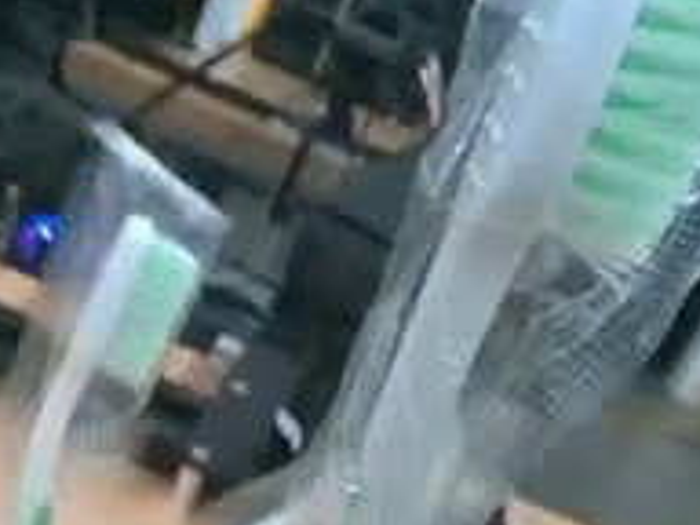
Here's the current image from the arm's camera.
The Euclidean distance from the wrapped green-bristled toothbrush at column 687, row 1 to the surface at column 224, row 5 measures 2.32 metres.
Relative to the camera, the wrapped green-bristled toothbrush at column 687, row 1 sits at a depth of 0.10 metres.
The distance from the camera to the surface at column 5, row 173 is 2.38 metres.
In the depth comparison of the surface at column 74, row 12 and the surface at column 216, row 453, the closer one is the surface at column 216, row 453.
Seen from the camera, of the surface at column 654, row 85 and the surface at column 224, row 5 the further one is the surface at column 224, row 5.
